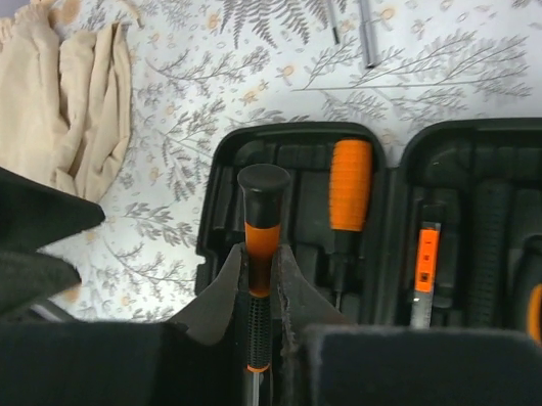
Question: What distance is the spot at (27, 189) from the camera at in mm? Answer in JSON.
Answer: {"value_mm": 234}

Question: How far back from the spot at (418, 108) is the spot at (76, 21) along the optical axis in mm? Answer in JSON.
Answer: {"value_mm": 221}

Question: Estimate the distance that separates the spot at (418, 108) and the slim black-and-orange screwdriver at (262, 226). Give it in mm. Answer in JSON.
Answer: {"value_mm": 204}

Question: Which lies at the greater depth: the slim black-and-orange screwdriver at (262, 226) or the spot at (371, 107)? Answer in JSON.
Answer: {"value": "spot at (371, 107)"}

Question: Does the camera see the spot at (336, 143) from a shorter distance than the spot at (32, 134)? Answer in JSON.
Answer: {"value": true}

